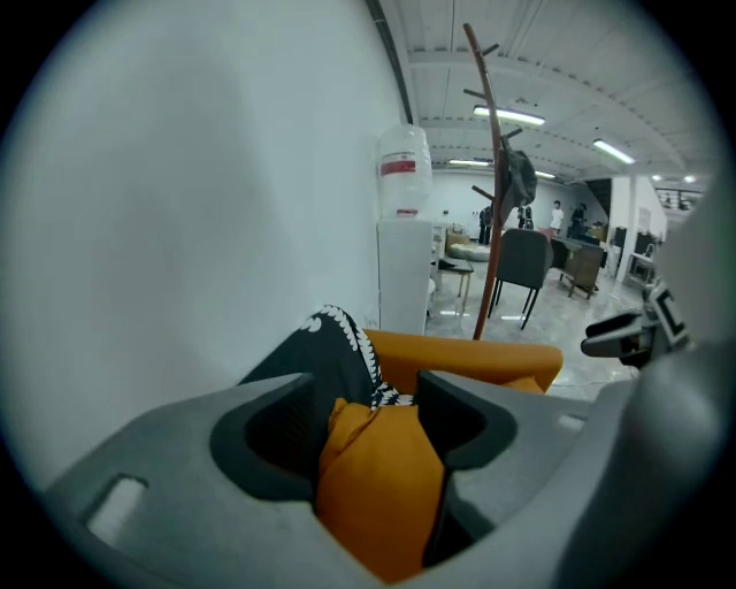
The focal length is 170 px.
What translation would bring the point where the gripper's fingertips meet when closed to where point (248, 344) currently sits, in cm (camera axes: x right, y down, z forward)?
(-19.4, 2.9, 12.1)

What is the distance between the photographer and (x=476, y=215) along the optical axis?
15.920ft

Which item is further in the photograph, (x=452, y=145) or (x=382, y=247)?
(x=452, y=145)

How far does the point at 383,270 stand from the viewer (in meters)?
0.932

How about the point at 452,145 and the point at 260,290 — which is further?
the point at 452,145

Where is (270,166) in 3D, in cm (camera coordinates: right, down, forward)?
(-16.6, -21.1, 23.2)

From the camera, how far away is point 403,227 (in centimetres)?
81.7

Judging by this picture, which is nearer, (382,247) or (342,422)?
(342,422)

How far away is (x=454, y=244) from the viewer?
379.4 cm

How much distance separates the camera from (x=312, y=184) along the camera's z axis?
347 mm

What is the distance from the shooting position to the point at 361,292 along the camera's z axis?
707mm

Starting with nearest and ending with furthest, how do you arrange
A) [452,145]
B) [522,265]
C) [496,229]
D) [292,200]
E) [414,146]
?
[292,200], [496,229], [414,146], [522,265], [452,145]

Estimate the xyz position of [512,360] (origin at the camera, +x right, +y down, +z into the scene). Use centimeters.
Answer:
(35.8, 17.5, 34.9)

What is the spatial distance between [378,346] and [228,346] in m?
0.349

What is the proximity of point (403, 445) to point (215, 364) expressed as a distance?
30.0cm

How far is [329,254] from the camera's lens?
0.450m

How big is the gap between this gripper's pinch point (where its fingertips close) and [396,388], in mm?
443

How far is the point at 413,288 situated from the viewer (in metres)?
0.922

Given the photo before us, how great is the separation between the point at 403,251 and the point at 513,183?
55.8 centimetres

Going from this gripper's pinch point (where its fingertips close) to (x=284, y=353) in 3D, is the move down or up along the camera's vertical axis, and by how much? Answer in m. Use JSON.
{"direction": "down", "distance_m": 0.054}

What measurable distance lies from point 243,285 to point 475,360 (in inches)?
20.03

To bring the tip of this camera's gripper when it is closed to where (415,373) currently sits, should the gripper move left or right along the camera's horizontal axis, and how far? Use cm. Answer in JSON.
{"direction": "right", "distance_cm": 11.6}

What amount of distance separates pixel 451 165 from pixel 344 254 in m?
6.237

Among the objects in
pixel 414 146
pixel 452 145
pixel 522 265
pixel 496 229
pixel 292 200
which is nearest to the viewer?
pixel 292 200

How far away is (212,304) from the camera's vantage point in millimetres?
176

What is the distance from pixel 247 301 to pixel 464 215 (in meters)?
6.342

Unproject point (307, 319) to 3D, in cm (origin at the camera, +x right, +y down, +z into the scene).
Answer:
(-13.7, 6.1, 36.8)
